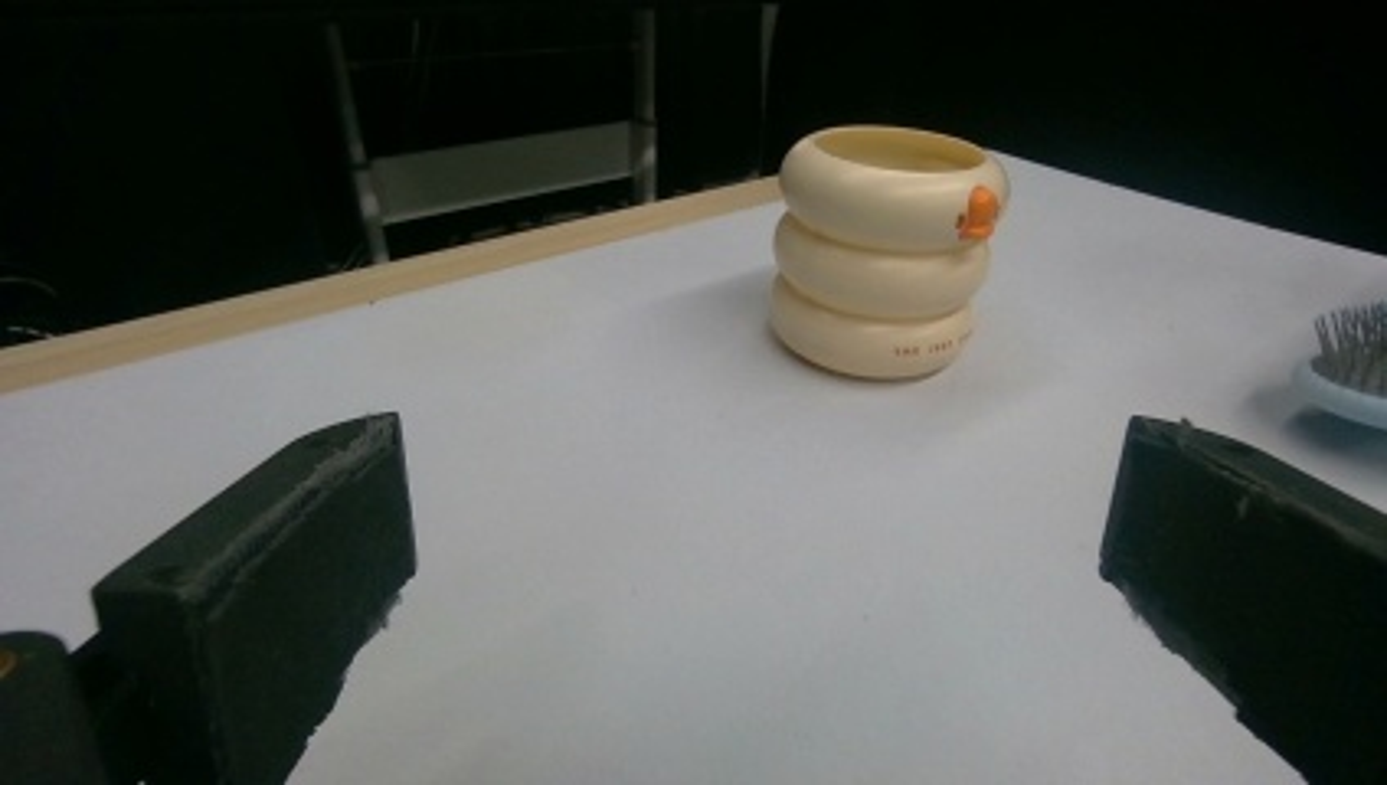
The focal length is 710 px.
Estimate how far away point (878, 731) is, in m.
0.195
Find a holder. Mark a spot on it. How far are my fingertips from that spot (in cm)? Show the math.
Where the fingertips would meet: pixel (754, 439), depth: about 11.4 cm
Holder: pixel (888, 250), depth: about 30.3 cm
Forward = object depth - fingertip depth = 30.3 - 11.4 = 18.9 cm
Right of the fingertips: about 7.3 cm
Down from the fingertips: about -6.8 cm
Straight-line distance = sqrt(forward^2 + right^2 + down^2) = sqrt(18.9^2 + 7.3^2 + (-6.8)^2) = 21.4 cm
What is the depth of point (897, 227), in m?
0.295
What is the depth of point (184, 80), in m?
1.150
